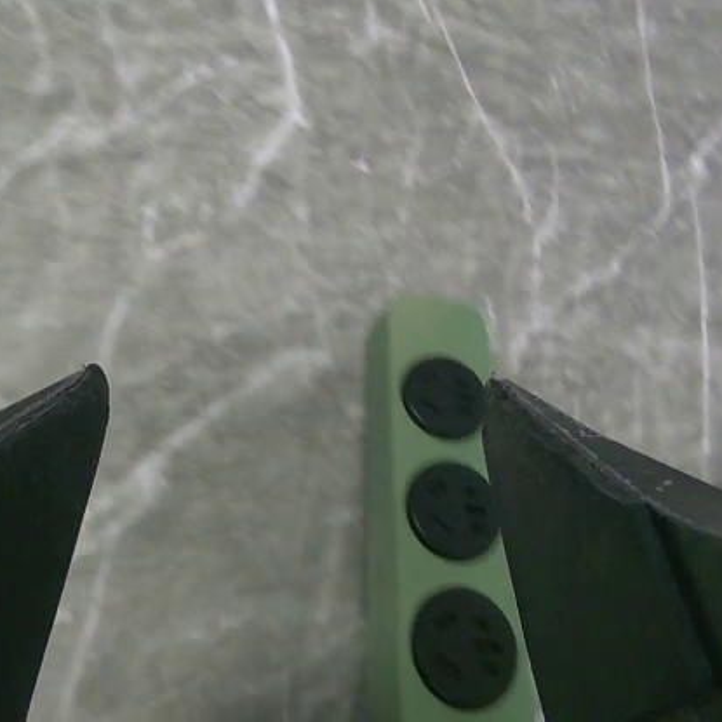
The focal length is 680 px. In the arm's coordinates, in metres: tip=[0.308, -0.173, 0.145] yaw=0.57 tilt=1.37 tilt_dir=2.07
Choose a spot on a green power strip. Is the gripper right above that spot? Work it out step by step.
Green power strip: at (447, 651)
Spot straight below the gripper: (198, 503)
Error right in the picture ≈ 0.076 m
Error up in the picture ≈ -0.050 m
Picture right, in the arm's axes = (cos(yaw), sin(yaw)) = (cos(0.57), sin(0.57)) = (0.842, 0.540)
Picture up, in the arm's axes = (-sin(yaw), cos(yaw)) = (-0.540, 0.842)
Move = error right * picture right + error up * picture up = 0.076 * (0.842, 0.540) + (-0.050) * (-0.540, 0.842) = (0.091, -0.001) m
New position = tip + move = (0.308, -0.173) + (0.091, -0.001) = (0.399, -0.174) m
Length of the move = sqrt(0.091^2 + (-0.001)^2) = 0.091 m
Lined up (within 0.02 m)? 0.091 >= 0.02, so no
